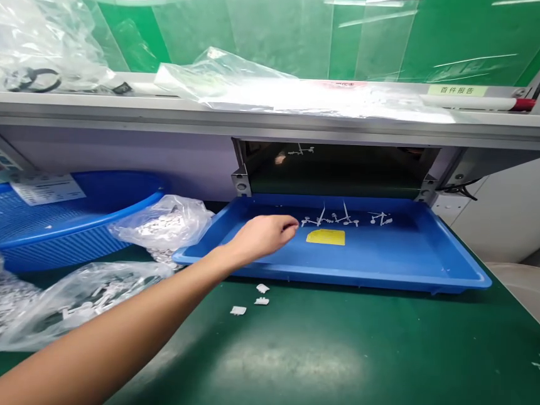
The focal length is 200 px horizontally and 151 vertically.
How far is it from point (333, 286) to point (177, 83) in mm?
458

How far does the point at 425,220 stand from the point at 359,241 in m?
0.206

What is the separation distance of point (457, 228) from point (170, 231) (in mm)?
1668

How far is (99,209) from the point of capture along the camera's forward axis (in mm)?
756

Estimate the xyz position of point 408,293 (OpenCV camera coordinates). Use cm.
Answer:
(26.3, 23.2, 32.4)

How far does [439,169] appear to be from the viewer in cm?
46.6

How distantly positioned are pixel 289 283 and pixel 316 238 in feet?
0.547

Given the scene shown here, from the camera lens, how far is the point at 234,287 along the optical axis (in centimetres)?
40.0

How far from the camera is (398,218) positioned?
539mm

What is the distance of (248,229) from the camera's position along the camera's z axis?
1.071ft

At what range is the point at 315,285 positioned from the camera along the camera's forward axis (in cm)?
36.9

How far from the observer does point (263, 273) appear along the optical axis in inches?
14.59

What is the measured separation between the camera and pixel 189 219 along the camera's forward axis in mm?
420

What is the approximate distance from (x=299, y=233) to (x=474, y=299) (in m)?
0.411

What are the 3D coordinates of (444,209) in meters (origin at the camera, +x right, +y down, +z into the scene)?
(0.492, 0.026, 0.470)

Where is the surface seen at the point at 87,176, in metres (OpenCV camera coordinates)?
(-0.488, -0.093, 0.697)

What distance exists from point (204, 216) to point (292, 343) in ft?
1.091

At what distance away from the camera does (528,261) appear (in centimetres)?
66.3
